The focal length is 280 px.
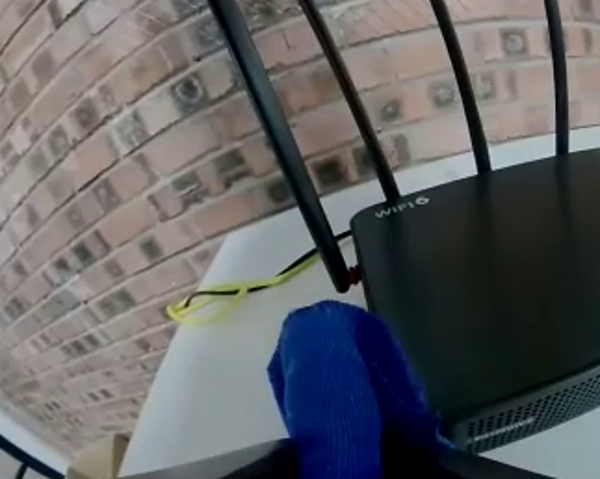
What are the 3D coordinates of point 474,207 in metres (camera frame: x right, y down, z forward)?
(0.111, -0.025, 0.161)

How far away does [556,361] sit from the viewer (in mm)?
63

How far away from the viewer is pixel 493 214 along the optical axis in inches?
5.78

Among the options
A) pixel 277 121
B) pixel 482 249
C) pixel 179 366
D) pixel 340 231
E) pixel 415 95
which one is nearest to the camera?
pixel 482 249

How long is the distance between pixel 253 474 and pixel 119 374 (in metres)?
0.863

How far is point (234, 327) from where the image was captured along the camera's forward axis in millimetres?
239

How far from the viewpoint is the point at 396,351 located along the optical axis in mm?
96

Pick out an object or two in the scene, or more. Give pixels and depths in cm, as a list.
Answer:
- blue cloth (333,437): 7.6 cm
- antennas (456,58): 17.9 cm

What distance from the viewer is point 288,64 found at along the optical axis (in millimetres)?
367

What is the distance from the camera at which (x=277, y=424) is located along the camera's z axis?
0.458ft

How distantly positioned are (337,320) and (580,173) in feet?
0.691

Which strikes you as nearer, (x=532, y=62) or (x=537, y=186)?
(x=537, y=186)

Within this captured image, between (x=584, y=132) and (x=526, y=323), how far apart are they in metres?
0.501

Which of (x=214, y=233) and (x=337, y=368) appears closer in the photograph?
(x=337, y=368)

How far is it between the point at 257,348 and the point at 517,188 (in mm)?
223

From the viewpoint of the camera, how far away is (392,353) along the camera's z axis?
0.096m

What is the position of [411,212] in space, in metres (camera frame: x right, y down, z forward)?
(0.075, -0.020, 0.184)

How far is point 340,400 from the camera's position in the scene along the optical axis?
0.084 metres
